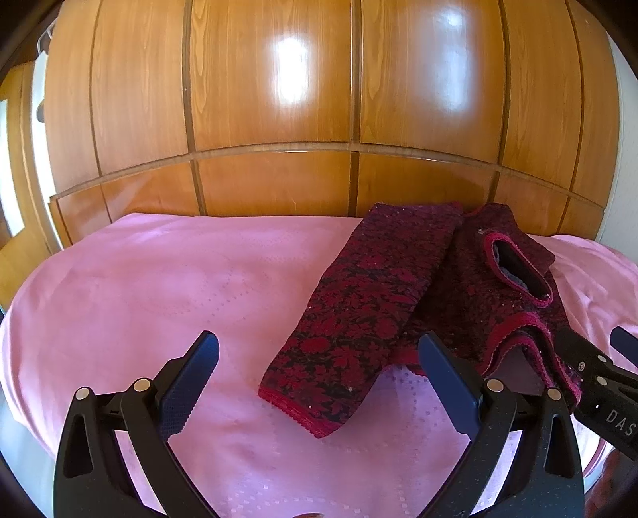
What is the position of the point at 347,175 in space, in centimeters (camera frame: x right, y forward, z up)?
(7.1, 51.4, 19.9)

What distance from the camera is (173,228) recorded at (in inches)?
17.37

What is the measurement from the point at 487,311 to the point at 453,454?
0.389 ft

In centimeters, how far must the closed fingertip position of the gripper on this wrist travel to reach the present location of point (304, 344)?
4.9

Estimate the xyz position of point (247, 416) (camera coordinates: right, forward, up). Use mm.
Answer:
(-55, 165, -122)

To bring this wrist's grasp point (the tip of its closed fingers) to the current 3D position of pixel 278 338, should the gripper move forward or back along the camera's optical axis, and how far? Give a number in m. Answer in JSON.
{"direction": "forward", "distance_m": 0.104}

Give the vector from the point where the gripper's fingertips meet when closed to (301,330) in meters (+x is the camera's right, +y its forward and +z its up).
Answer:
(-0.011, 0.059, -0.017)

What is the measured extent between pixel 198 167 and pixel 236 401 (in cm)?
53.3

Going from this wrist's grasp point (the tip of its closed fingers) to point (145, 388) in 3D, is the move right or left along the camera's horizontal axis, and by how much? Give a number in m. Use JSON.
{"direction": "left", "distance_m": 0.056}

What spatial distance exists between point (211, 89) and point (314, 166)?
0.303 m

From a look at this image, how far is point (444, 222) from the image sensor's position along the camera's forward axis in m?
0.362

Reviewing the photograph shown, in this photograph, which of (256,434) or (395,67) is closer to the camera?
(256,434)

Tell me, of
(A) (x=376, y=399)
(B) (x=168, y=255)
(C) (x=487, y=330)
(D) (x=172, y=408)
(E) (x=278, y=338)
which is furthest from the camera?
(B) (x=168, y=255)

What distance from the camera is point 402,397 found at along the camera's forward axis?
17.9 centimetres

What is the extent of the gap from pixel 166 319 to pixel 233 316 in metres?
0.085

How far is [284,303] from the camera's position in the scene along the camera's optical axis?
0.276m

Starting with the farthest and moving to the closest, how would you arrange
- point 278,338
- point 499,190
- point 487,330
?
point 499,190, point 278,338, point 487,330

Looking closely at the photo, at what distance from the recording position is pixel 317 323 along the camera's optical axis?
190mm

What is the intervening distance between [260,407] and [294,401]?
56 mm

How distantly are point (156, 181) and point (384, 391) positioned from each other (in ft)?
2.236

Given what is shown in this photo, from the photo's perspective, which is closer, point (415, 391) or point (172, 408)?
point (172, 408)

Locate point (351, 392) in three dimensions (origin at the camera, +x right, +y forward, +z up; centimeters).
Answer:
(2.2, 13.7, -7.9)

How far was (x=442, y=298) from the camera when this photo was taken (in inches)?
8.69

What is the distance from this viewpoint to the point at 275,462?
135mm

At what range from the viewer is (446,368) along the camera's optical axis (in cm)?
7.8

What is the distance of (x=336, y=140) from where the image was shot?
0.473m

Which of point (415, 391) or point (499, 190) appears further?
point (499, 190)
